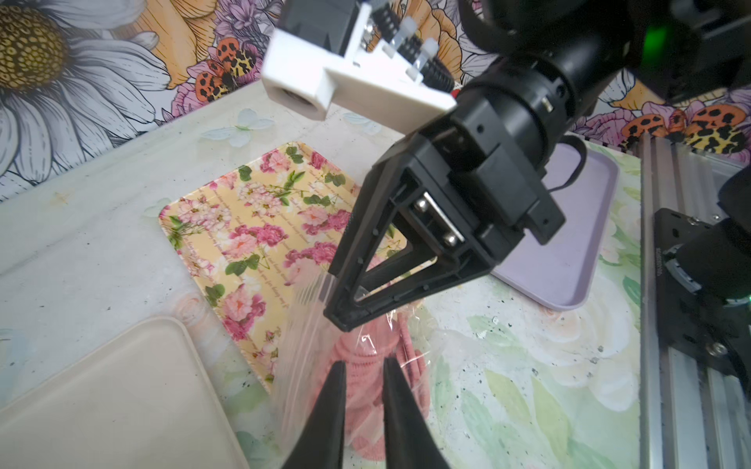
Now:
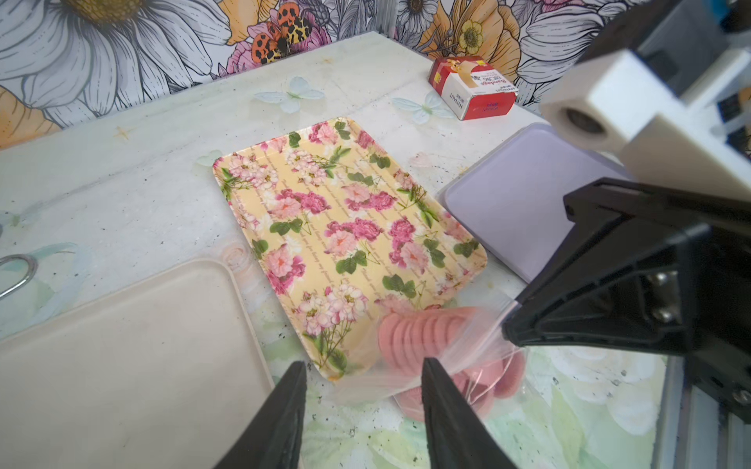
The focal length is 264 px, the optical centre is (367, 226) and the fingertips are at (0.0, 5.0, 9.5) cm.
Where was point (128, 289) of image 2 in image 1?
[72, 367]
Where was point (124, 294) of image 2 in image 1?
[68, 374]
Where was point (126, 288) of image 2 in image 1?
[69, 367]
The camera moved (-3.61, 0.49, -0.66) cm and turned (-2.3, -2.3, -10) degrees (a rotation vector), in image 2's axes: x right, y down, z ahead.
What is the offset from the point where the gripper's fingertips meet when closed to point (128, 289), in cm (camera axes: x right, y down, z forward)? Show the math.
In image 1: (72, 367)
Lens distortion: small
Corrected for the turn = (72, 367) rotated by (2.3, 2.3, 10) degrees = (82, 299)
Disparity in x = 82 - 128 = -46 px
Pixels from centre = 82 - 367 = -285 px
Depth = (focal length * move right - pixels from centre * move ahead) / disparity = (264 * (-3.61) - (-285) * (-0.66)) / (-46) = (-953.04 - 188.1) / (-46) = -1141.14 / (-46) = 24.8 cm
Right of the camera: about -22.5 cm
Down from the camera: about 5.5 cm
Offset = (right, down, depth) - fingertips = (-22.5, 5.5, 24.8) - (0.0, 5.0, 9.5) = (-22.5, 0.5, 15.3) cm
If I closed now, would that point be between the fingertips? no
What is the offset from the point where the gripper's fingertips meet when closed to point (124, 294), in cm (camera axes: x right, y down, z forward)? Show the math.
In image 1: (68, 374)
Lens distortion: small
Corrected for the turn = (68, 374) rotated by (2.3, 2.3, 10) degrees = (77, 305)
Disparity in x = 77 - 124 = -47 px
Pixels from centre = 77 - 367 = -290 px
Depth = (focal length * move right - pixels from centre * move ahead) / disparity = (264 * (-3.61) - (-290) * (-0.66)) / (-47) = (-953.04 - 191.4) / (-47) = -1144.44 / (-47) = 24.3 cm
Right of the camera: about -22.4 cm
Down from the camera: about 5.9 cm
Offset = (right, down, depth) - fingertips = (-22.4, 5.9, 24.3) - (0.0, 5.0, 9.5) = (-22.4, 0.9, 14.8) cm
If I closed now, would that point be between the fingertips? no
